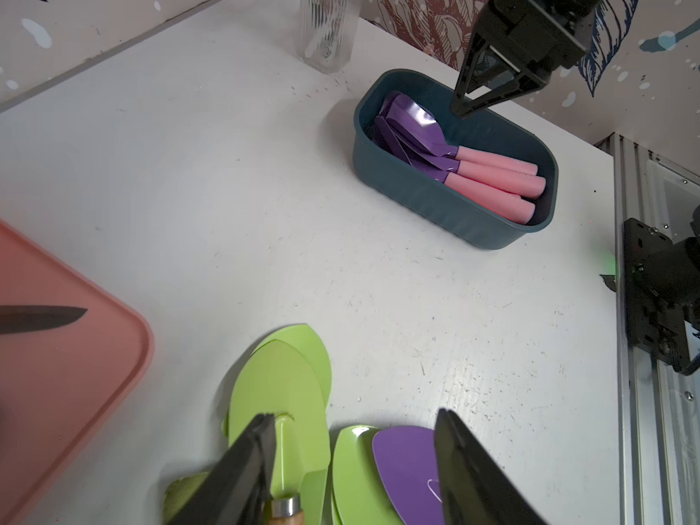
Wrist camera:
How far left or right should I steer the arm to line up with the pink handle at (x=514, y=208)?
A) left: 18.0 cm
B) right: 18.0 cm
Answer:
B) right: 18.0 cm
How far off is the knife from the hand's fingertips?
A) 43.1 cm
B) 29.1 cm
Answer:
B) 29.1 cm
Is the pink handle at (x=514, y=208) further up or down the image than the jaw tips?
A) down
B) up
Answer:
B) up
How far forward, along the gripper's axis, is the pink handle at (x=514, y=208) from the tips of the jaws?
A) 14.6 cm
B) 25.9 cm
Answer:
B) 25.9 cm
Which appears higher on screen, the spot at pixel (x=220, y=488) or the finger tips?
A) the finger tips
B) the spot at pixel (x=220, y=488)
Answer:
A) the finger tips
